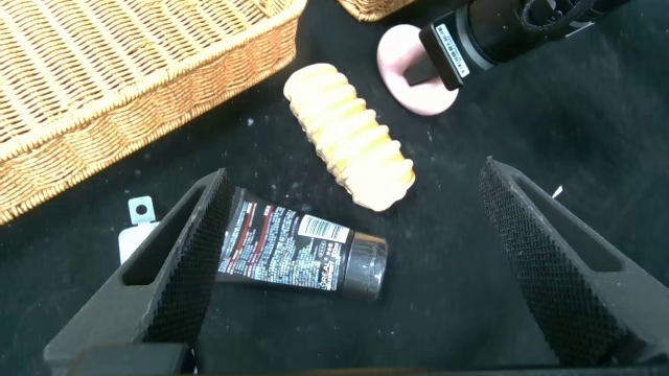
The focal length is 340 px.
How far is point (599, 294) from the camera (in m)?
0.073
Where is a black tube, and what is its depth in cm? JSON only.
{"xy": [289, 249], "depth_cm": 24.6}
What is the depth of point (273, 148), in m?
0.302
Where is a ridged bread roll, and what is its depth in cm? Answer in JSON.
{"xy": [370, 168], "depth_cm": 27.6}
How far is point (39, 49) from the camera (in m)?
0.281
